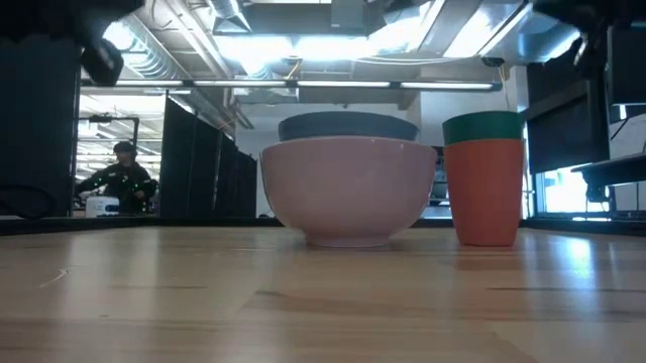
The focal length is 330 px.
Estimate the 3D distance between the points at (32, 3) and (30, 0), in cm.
0.3
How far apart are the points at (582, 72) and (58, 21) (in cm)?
65.5
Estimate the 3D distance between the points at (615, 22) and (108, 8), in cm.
60.2
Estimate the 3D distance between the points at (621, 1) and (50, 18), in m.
0.652
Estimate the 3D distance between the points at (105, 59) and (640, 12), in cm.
65.1
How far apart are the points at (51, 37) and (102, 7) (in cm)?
7.1
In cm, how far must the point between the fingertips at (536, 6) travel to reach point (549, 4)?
1.6
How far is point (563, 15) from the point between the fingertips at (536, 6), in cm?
3.4
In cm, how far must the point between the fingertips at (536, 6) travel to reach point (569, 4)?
3.6
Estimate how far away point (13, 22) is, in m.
0.346
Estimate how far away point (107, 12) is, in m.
0.357
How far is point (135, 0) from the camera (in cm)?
35.6
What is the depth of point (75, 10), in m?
0.341
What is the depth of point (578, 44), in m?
0.473
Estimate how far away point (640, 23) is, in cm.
40.2
